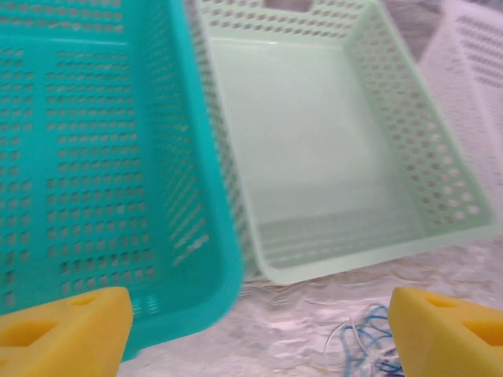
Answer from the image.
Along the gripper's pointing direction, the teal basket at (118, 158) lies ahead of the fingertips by 20.6 centimeters.
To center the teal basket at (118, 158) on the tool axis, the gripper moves 13.4 centimeters to the left and 2.8 centimeters down.
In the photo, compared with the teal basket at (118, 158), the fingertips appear lower.
